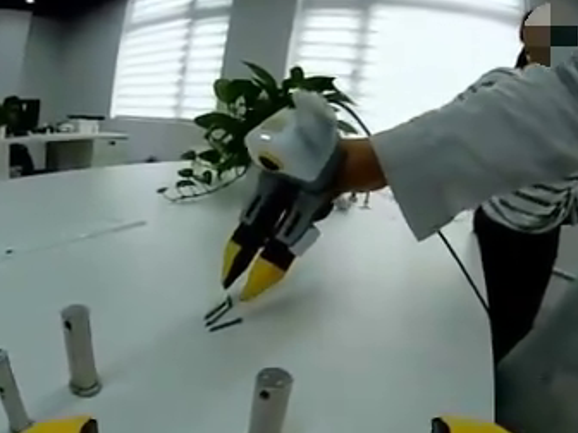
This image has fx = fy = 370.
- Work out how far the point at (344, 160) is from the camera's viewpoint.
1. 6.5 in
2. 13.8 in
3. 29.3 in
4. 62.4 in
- 2. 13.8 in
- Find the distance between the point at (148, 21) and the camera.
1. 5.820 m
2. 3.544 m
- 2. 3.544 m
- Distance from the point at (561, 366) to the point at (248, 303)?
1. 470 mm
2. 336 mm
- 2. 336 mm
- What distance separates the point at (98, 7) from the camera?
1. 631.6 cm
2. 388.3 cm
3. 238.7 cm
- 2. 388.3 cm
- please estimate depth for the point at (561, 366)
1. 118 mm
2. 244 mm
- 2. 244 mm
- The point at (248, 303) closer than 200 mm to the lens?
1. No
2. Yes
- 1. No
